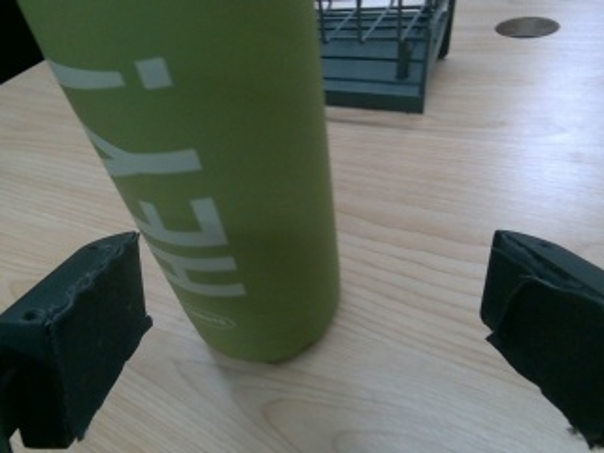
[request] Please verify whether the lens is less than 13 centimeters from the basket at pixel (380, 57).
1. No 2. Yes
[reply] 1.
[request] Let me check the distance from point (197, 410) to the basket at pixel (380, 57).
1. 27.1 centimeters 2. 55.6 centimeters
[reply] 1.
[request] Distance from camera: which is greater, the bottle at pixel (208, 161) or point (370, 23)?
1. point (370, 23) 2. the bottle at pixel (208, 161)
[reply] 1.
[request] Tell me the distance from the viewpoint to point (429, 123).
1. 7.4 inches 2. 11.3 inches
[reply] 2.
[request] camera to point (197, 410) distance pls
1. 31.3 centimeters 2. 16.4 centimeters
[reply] 2.
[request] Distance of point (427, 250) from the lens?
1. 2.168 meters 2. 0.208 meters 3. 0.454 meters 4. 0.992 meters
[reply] 2.
